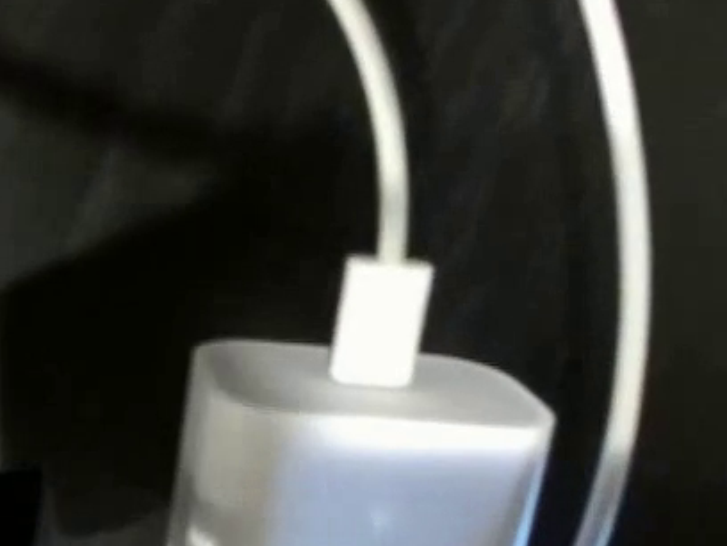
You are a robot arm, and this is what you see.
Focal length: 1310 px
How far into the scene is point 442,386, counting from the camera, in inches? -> 6.5 in
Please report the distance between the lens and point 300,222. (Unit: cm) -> 17.1 cm
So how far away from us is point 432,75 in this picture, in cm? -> 17.1 cm
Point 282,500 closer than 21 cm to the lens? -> yes
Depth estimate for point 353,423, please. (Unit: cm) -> 14.7 cm
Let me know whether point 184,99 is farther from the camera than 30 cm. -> no
